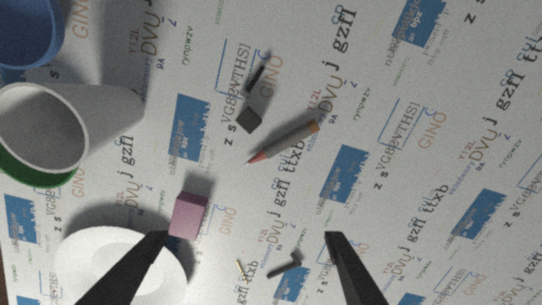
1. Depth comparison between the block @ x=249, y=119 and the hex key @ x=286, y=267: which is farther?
The hex key
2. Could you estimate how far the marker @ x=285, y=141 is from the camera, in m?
About 0.29 metres
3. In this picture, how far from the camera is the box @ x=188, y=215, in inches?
About 13 inches
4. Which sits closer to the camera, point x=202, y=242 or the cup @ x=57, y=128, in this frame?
The cup @ x=57, y=128
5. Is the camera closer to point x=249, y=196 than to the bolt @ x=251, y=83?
No
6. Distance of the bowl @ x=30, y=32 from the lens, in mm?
About 260 millimetres
